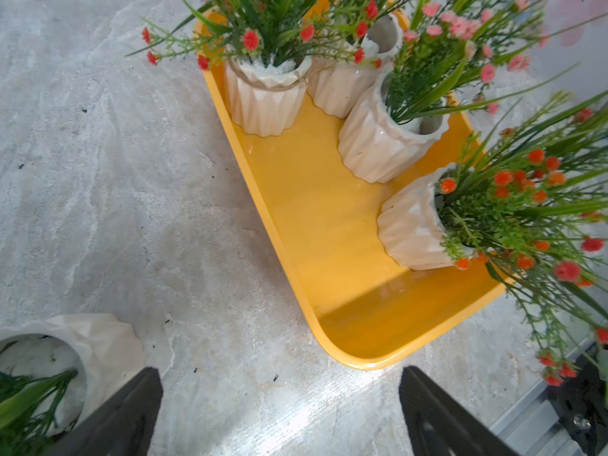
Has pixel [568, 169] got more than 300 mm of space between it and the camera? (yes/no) No
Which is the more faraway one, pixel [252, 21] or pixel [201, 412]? Pixel [201, 412]
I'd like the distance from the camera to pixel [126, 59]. 288 mm
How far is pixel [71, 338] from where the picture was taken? 149 mm
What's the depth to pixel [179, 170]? 270 mm
